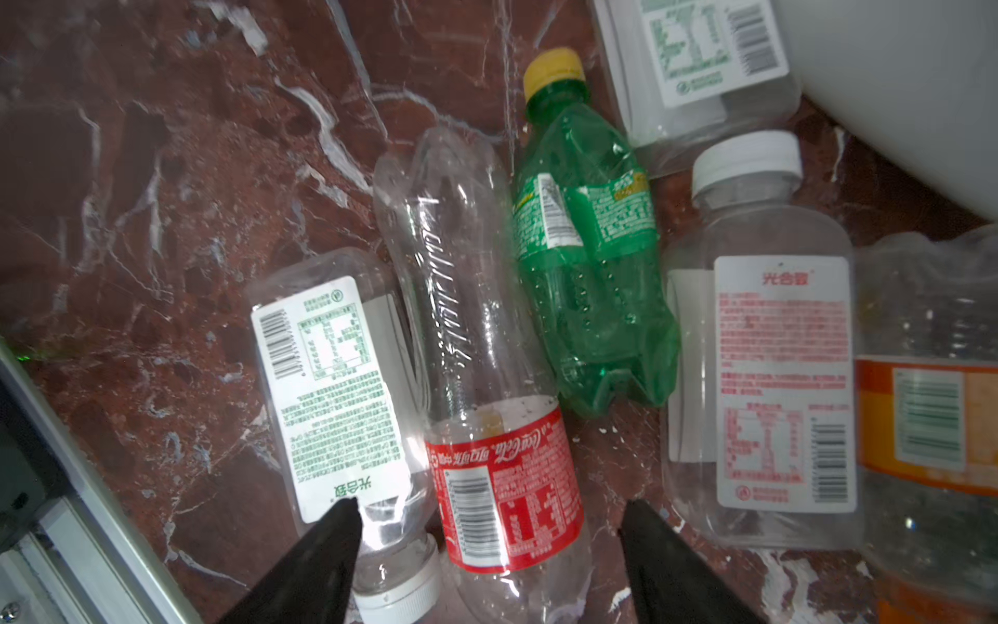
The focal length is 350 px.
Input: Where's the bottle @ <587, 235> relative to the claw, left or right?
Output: Right
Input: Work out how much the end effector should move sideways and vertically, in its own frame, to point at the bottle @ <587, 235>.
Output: 4.5 cm right / 4.8 cm up
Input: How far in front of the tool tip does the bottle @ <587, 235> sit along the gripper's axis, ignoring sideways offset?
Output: 8.7 cm
